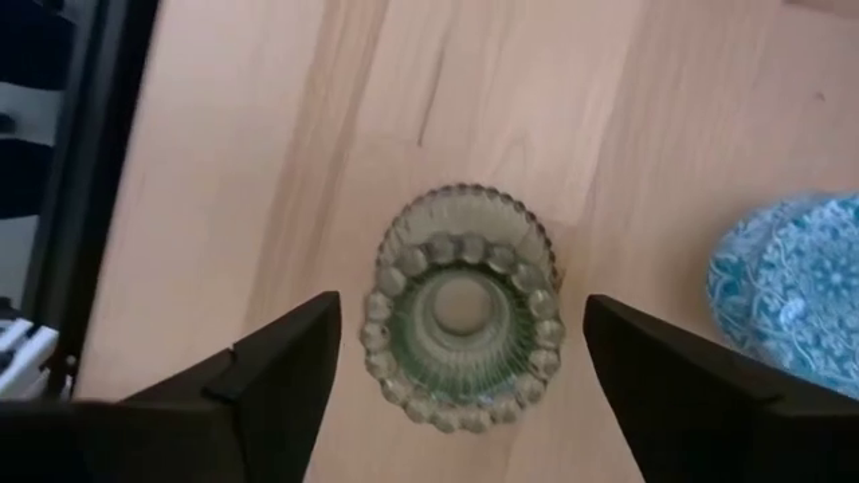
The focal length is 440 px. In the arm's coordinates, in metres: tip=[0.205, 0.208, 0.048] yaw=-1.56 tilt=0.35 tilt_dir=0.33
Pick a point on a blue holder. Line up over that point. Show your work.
Blue holder: pixel (795, 290)
Spot straight below the gripper: (471, 305)
Gap right in the picture ≈ 0.092 m
Gap up in the picture ≈ 0.004 m
Picture right, in the arm's axes = (cos(yaw), sin(yaw)) = (cos(-1.56), sin(-1.56)) = (0.011, -1.000)
Picture up, in the arm's axes = (-sin(yaw), cos(yaw)) = (1.000, 0.011)
Move = gap right × picture right + gap up × picture up = 0.092 × (0.011, -1.000) + 0.004 × (1.000, 0.011) = (0.005, -0.092) m
Target = tip + move = (0.205, 0.208) + (0.005, -0.092) = (0.210, 0.116) m
Length of the move = √(0.005² + (-0.092)²) = 0.092 m
Lined up before moving (within 0.02 m)? 0.092 ≥ 0.02, so no
